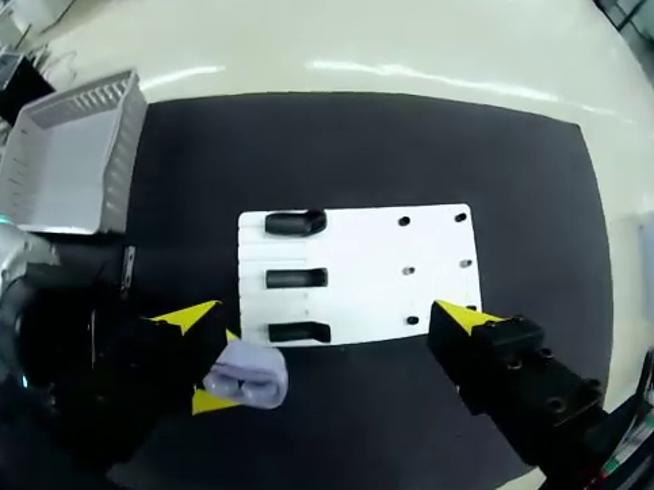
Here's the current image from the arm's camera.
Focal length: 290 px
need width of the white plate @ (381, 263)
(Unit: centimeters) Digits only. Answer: 15.9
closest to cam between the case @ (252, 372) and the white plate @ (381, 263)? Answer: case
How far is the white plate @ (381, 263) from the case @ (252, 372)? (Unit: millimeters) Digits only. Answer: 219
